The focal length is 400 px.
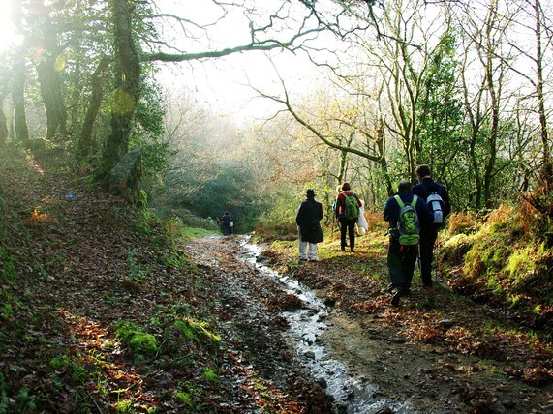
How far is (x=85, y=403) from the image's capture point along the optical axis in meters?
3.62

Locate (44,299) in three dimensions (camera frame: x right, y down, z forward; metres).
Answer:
(-3.11, 1.24, 5.50)

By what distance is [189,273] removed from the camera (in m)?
9.92

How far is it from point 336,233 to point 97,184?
10312 mm

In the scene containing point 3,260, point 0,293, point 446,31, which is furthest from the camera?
point 446,31

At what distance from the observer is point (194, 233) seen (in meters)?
29.7

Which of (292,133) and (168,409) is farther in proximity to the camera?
(292,133)

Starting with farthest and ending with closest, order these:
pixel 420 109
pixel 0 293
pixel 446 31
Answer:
pixel 420 109 > pixel 446 31 > pixel 0 293

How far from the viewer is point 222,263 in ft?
44.2

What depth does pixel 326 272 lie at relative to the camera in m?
11.1

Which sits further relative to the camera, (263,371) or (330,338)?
(330,338)

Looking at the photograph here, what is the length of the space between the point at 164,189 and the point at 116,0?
22.6 m

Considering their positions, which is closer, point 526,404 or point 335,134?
point 526,404

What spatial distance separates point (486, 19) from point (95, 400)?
13640 millimetres

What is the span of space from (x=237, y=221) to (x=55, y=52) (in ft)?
87.0

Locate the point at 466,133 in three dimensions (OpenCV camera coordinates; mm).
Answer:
(7711, -3008, 15916)

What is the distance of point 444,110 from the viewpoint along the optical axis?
15543 mm

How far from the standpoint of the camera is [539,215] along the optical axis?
23.0 ft

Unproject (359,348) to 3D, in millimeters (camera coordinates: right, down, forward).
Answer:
(1246, 2117, 5914)

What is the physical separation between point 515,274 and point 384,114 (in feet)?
39.0

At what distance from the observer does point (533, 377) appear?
4.38m

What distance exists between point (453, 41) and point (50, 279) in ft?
48.5

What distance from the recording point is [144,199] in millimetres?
12639
